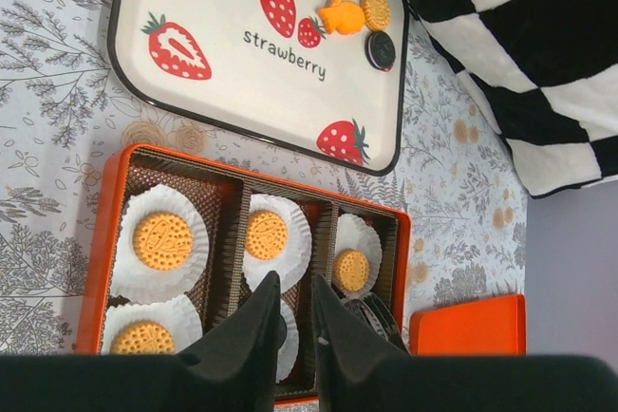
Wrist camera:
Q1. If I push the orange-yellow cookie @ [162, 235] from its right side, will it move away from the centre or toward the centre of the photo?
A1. away from the centre

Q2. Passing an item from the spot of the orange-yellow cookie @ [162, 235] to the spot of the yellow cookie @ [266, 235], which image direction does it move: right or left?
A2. right

